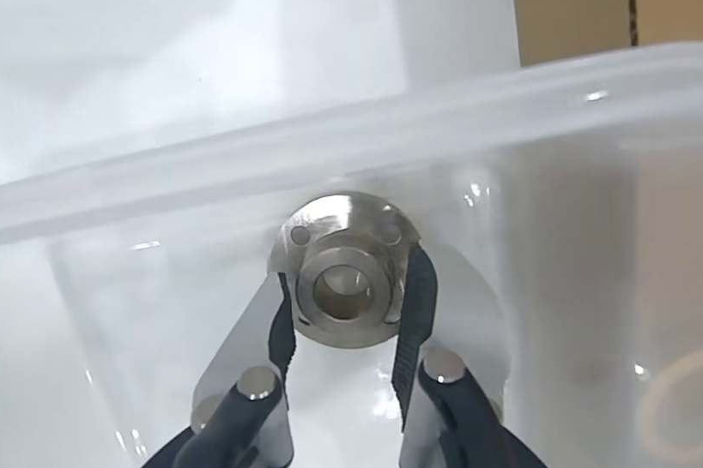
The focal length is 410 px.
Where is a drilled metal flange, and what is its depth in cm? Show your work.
Pixel: (342, 249)
Edges: (323, 343), (357, 193)
Size in the image = √((357 - 323)² + (343 - 193)²) = 154 px
True size ≈ 4.9 cm
Depth = focal length × true size / size in the image = 410 × 4.9 / 154 = 13.0 cm
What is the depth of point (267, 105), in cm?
13.0
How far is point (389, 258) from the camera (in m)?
0.125
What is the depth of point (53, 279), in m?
0.151
